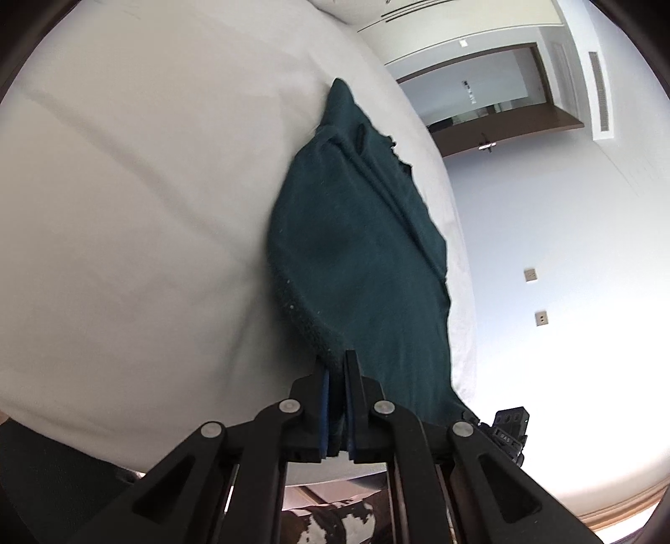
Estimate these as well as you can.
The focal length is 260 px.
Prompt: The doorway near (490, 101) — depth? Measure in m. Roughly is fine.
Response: About 2.59 metres.

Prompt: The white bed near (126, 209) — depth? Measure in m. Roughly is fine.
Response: About 0.10 metres.

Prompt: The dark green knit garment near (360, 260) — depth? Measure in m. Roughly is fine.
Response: About 0.27 metres.

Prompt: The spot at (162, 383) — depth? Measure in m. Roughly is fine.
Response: About 0.10 metres.

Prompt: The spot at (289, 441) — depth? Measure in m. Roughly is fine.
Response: About 0.07 metres.

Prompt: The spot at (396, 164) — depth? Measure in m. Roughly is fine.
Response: About 0.42 metres.

